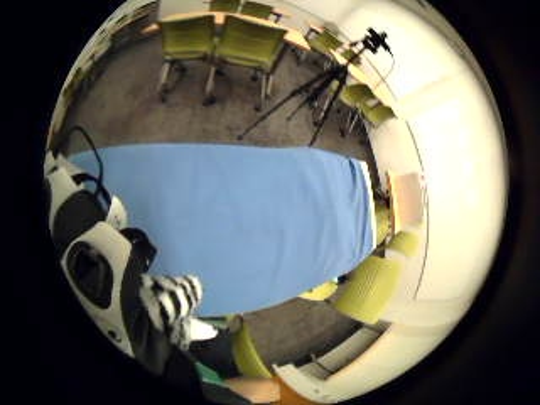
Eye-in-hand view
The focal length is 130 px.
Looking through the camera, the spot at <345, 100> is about 118.7 centimeters away.
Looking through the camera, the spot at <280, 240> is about 33.5 centimeters away.
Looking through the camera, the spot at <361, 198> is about 49.7 centimeters away.
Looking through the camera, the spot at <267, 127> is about 120.5 centimeters away.
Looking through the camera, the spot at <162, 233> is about 22.8 centimeters away.
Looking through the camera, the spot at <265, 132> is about 119.1 centimeters away.
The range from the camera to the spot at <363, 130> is 190.6 centimeters.
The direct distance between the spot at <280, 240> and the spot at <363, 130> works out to 264.5 centimeters.
